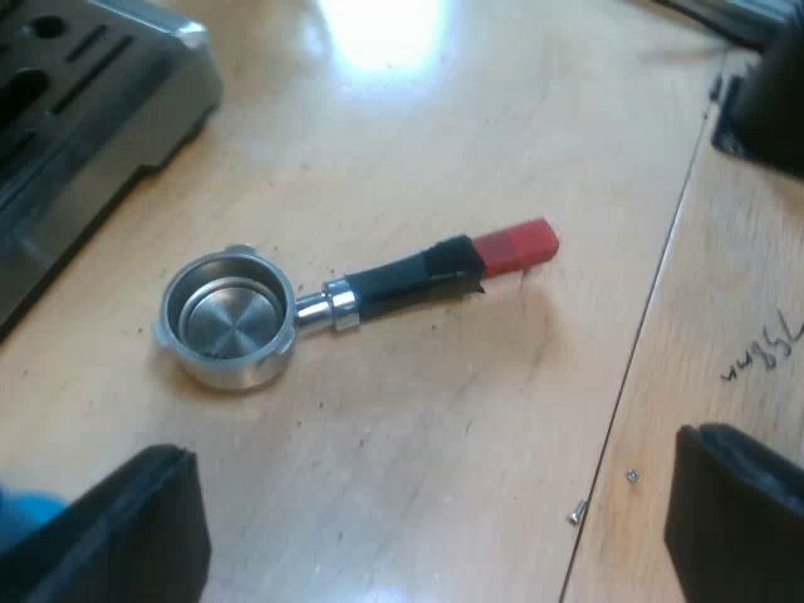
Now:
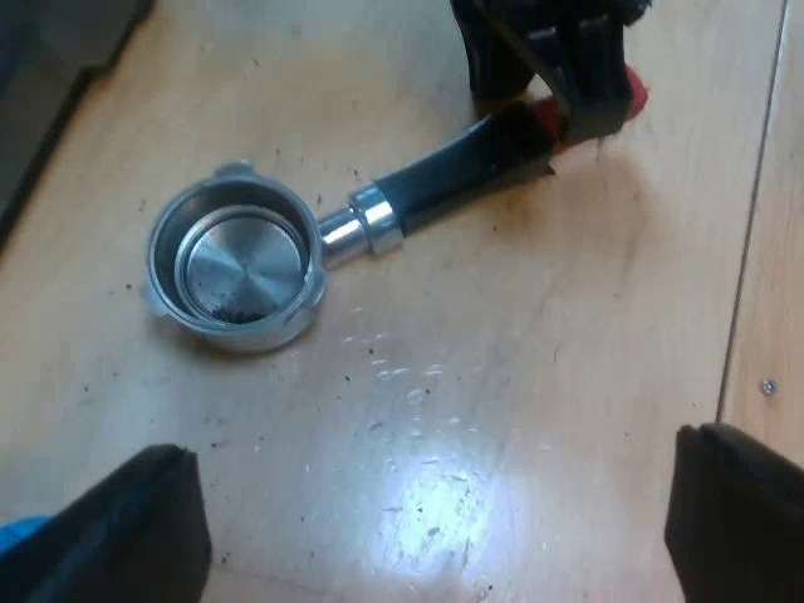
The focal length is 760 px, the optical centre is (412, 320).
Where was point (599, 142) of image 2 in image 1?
[523, 275]
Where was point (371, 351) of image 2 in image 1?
[321, 405]
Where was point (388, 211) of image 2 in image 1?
[351, 299]
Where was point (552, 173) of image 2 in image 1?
[482, 292]
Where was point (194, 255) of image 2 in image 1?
[197, 309]
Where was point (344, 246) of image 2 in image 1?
[313, 320]
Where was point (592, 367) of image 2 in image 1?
[495, 442]
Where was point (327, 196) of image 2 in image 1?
[307, 285]
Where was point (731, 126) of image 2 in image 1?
[627, 279]
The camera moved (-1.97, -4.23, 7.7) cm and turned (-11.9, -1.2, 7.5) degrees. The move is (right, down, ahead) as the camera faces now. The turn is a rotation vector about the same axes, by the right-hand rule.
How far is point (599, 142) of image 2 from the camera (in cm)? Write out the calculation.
In image 1: (523, 275)
Lens distortion: small
Corrected for the turn = (523, 275) rotated by (11.9, 1.2, -7.5) degrees = (526, 96)
Parallax in x = 526 - 599 = -73 px
Pixels from centre = 526 - 412 = 114 px
Depth = (focal length * move right - pixels from centre * move ahead) / parallax = (760 * (-1.97) - 114 * 7.7) / (-73) = (-1497.2 - 877.8) / (-73) = -2375 / (-73) = 32.5 cm
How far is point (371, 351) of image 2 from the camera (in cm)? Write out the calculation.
In image 1: (321, 405)
Lens distortion: small
Corrected for the turn = (321, 405) rotated by (11.9, 1.2, -7.5) degrees = (339, 257)
Parallax in y = 257 - 351 = -94 px
Pixels from centre = 257 - 320 = -63 px
Depth = (focal length * move down - pixels from centre * move ahead) / parallax = (760 * (-4.23) - (-63) * 7.7) / (-94) = (-3214.8 - (-485.1)) / (-94) = -2729.7 / (-94) = 29.0 cm
